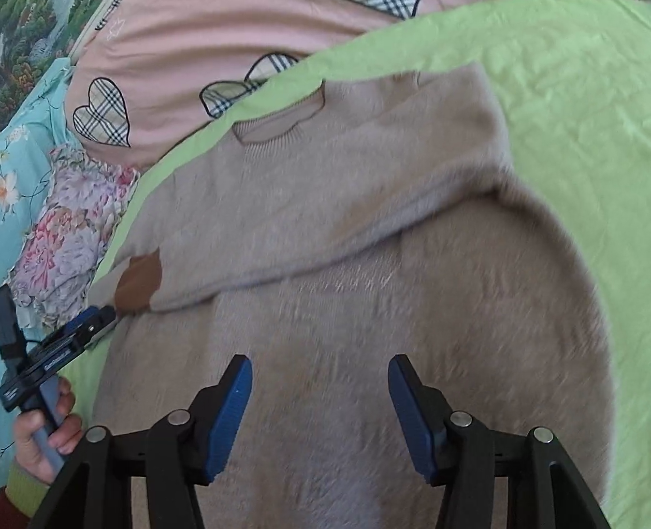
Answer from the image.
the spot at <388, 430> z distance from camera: 4.7 inches
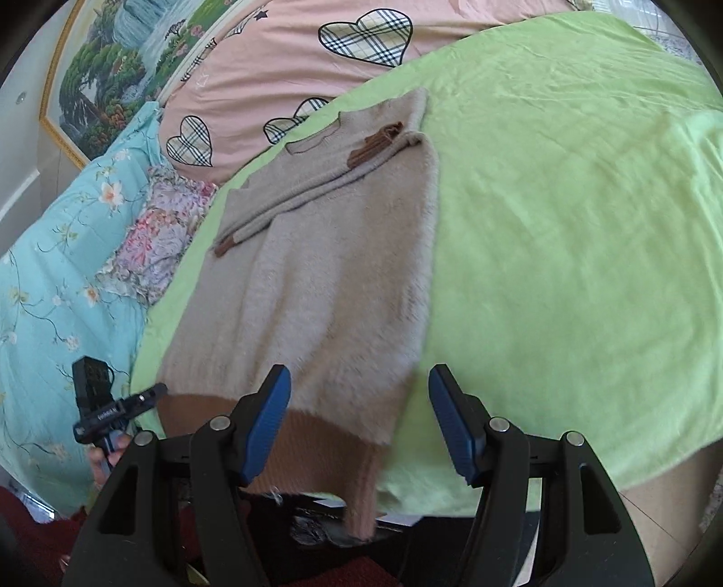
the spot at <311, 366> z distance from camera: 6.7 inches
